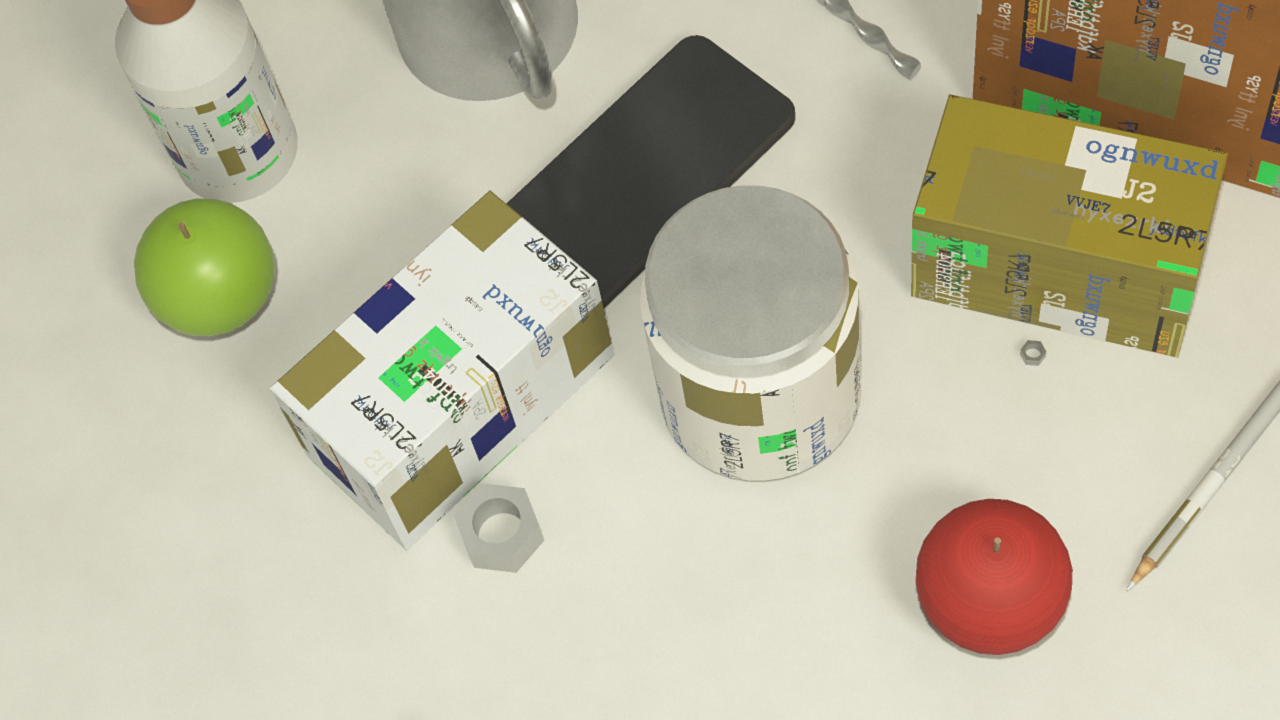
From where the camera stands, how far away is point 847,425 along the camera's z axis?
0.988 metres

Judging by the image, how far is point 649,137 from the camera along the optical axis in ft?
3.497

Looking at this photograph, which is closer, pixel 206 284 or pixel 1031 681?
pixel 1031 681

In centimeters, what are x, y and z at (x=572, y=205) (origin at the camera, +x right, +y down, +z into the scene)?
(-3.1, -7.0, 105.4)

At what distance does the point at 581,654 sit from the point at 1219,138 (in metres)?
0.353

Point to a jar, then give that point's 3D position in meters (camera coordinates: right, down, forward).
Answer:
(753,332), at (0.044, -0.011, 0.900)

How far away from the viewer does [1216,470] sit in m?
0.968

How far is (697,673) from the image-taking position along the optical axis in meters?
0.959

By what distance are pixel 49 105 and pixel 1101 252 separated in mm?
506

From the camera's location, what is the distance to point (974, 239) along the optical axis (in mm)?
963

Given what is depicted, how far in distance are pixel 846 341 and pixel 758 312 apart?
0.041 m

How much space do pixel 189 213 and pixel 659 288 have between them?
0.232m

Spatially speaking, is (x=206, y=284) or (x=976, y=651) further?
(x=206, y=284)

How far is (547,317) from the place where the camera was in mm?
958

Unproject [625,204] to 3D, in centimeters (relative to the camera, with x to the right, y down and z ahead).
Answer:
(-0.7, -7.0, 105.2)

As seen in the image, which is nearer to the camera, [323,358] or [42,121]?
[323,358]

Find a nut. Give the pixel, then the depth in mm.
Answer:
(1036, 346), 1007 mm

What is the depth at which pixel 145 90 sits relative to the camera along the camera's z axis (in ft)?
3.292

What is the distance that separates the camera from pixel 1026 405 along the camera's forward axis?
998mm
